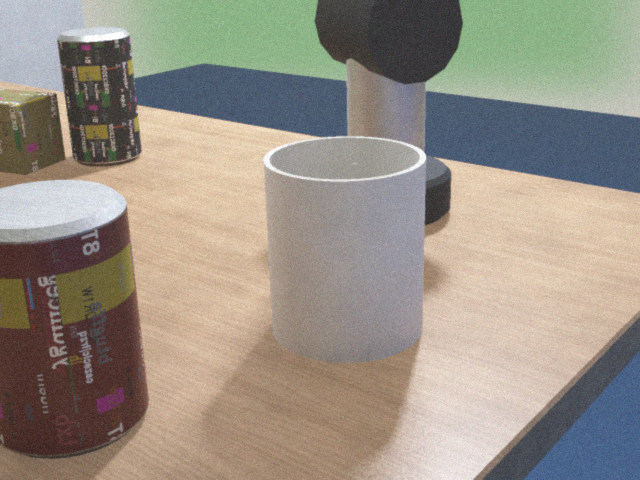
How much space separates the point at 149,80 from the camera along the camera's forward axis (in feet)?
20.551

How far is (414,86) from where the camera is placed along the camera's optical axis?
0.629 metres

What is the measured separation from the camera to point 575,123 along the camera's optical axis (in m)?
4.764

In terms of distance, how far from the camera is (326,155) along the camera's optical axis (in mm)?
505

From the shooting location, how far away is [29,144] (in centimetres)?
80.2

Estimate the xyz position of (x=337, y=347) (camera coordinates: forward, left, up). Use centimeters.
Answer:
(45.9, -0.9, -5.7)

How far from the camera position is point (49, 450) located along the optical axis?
1.251 ft

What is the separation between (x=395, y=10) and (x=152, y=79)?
593.5cm

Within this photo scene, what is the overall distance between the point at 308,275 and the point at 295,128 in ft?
14.510

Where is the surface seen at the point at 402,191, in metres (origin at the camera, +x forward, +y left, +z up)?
(0.438, -0.042, 0.025)

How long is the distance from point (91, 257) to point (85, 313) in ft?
0.081

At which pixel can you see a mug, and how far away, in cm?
(346, 246), 43.7 cm

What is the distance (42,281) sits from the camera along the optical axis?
1.158ft

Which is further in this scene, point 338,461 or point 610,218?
point 610,218

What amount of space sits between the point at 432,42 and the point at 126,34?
328mm

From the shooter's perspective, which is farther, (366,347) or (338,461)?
(366,347)

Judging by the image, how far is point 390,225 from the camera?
1.442ft

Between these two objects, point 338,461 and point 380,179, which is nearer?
point 338,461
